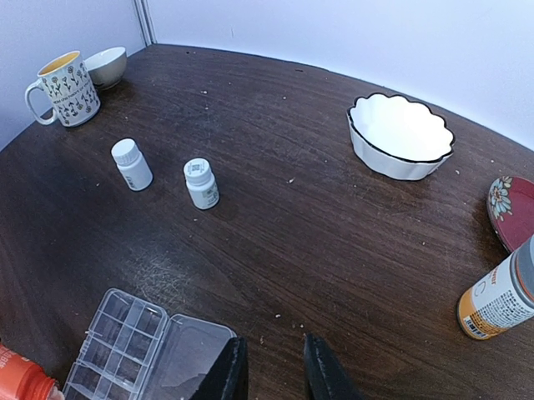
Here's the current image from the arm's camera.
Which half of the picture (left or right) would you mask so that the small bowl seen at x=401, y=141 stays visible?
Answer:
left
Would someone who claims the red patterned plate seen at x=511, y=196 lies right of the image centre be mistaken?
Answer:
no
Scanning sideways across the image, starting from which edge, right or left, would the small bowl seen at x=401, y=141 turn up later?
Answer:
left
